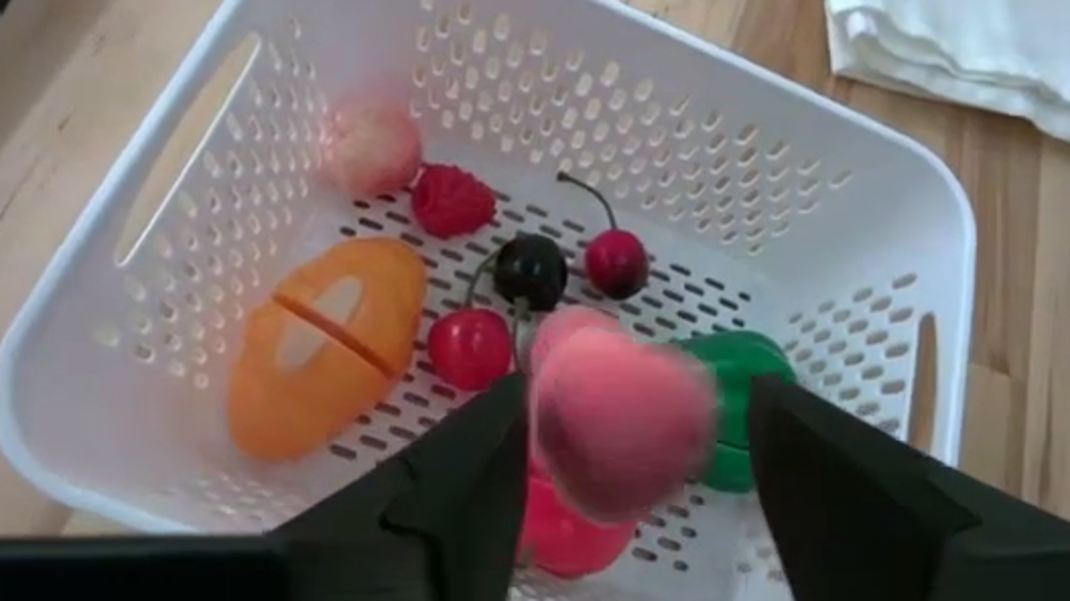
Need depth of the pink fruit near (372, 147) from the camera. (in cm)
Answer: Approximately 20.5 cm.
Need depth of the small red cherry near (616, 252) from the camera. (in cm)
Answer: Approximately 22.0 cm.
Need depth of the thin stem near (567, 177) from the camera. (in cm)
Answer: Approximately 23.5 cm.
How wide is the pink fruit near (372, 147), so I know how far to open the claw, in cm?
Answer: I'd say 3.0 cm.
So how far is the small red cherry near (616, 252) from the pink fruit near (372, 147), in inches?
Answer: Approximately 3.3 in.
